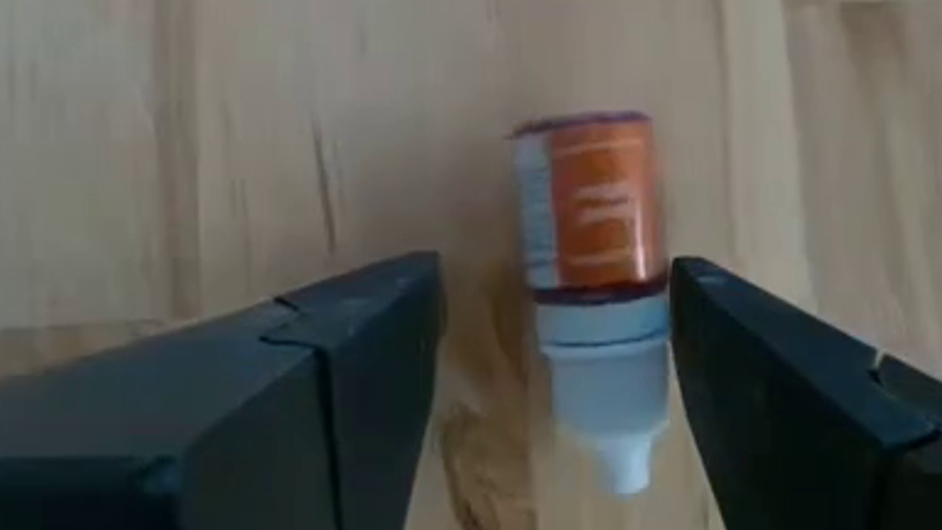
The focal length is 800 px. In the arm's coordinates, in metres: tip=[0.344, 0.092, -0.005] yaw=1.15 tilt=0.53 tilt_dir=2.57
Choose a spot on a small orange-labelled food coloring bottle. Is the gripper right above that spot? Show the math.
Small orange-labelled food coloring bottle: pixel (587, 271)
Where the gripper would land: (564, 292)
Gap right in the image ≈ 0.002 m
Gap up in the image ≈ 0.003 m
Image right, in the arm's axes = (cos(yaw), sin(yaw)) = (cos(1.15), sin(1.15)) = (0.408, 0.913)
Image up, in the arm's axes = (-sin(yaw), cos(yaw)) = (-0.913, 0.408)
Move = gap right × image right + gap up × image up = 0.002 × (0.408, 0.913) + 0.003 × (-0.913, 0.408) = (-0.002, 0.003) m
Goal = tip + move = (0.344, 0.092) + (-0.002, 0.003) = (0.342, 0.095) m
Distance to move = √((-0.002)² + 0.003²) = 0.004 m
Lined up (within 0.02 m)? 0.004 < 0.02, so yes
